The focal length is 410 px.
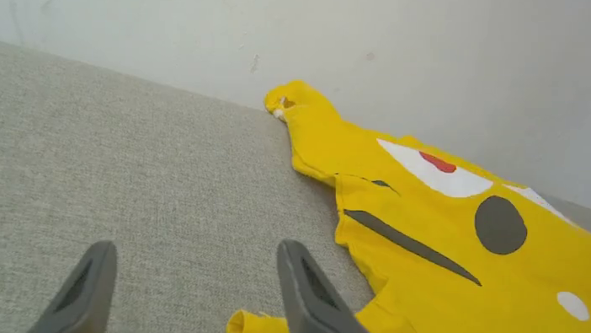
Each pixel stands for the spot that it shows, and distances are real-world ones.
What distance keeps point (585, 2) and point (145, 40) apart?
0.480 meters

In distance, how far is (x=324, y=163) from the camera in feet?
0.839

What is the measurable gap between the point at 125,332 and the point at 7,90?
17.0 centimetres

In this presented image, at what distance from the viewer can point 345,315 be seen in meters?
0.082

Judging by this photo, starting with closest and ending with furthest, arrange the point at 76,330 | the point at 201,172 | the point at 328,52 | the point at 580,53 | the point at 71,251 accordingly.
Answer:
the point at 76,330 < the point at 71,251 < the point at 201,172 < the point at 328,52 < the point at 580,53

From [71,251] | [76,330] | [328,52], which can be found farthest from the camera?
[328,52]

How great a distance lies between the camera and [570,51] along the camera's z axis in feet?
1.810

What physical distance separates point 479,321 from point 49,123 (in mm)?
229

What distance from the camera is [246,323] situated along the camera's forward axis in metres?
0.142

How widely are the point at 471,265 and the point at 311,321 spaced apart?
0.177 metres

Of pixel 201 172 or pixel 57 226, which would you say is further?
pixel 201 172

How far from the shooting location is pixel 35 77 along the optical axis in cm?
24.0

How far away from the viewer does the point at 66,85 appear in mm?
247

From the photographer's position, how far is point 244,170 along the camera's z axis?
236 millimetres

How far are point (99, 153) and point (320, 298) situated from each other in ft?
0.496

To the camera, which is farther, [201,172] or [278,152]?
[278,152]

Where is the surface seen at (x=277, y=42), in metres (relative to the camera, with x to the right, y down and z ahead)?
(-0.021, -0.133, 0.463)

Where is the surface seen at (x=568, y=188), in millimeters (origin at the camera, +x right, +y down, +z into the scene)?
(405, 35, 700)

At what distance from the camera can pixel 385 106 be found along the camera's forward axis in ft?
1.779

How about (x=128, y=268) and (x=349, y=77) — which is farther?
(x=349, y=77)

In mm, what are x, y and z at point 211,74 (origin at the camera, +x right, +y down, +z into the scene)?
(-95, -103, 467)

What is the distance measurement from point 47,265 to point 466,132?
1.840ft

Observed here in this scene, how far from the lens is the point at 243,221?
19.5cm
